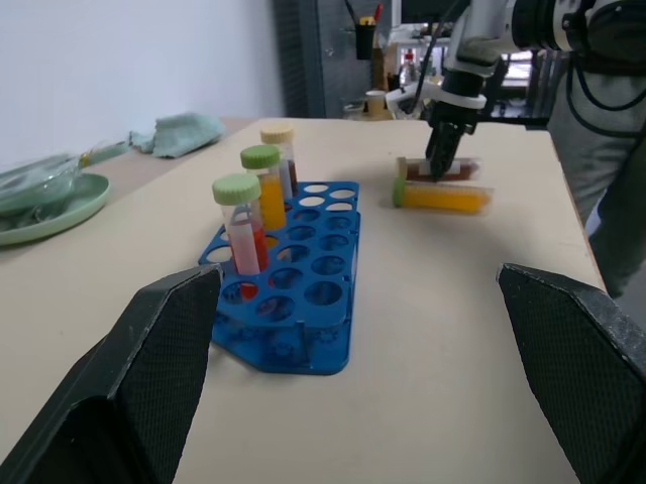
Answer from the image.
point-to-point distance the point at (575,308)–the point at (79,200) (millimeters): 625
viewer distance to the point at (133,330) (millimeters): 66
lens-to-point at (575,308) distance (millimeters): 70
lens-to-point at (79,200) distance (millimeters): 554
far object the point at (400,460) vs the point at (440,163): point at (440,163)
